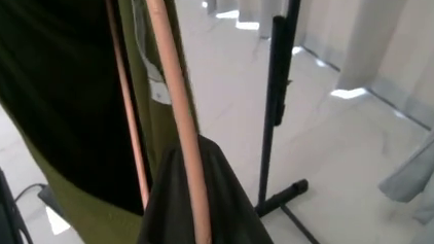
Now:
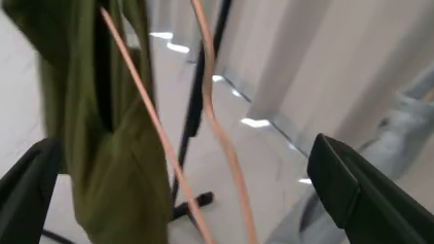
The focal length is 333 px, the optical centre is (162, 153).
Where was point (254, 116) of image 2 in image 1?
[346, 86]
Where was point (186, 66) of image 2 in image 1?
[260, 43]
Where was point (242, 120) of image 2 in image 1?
[331, 93]
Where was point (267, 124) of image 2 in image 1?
[364, 92]
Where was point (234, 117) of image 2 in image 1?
[322, 91]
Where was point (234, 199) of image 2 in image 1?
[333, 184]
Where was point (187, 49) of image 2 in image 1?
[258, 25]
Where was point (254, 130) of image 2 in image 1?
[348, 102]
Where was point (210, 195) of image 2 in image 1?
[303, 183]
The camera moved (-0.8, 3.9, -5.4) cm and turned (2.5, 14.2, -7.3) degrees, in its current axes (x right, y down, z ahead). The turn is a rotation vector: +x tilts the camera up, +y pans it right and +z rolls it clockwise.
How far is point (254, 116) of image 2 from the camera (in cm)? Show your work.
In image 1: (346, 86)
Lens distortion: small
With the camera's turn undone = (346, 86) rotated by (-2.5, -14.2, 7.3) degrees = (254, 123)
Disparity in y = 123 - 116 = 7 px, too small to triangulate
Estimated depth ≈ 160.6 cm
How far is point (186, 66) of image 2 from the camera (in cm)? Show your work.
In image 1: (260, 43)
Lens distortion: small
With the camera's turn undone = (260, 43) rotated by (-2.5, -14.2, 7.3) degrees = (186, 71)
Disparity in y = 71 - 66 = 5 px, too small to triangulate
Estimated depth ≈ 188.8 cm
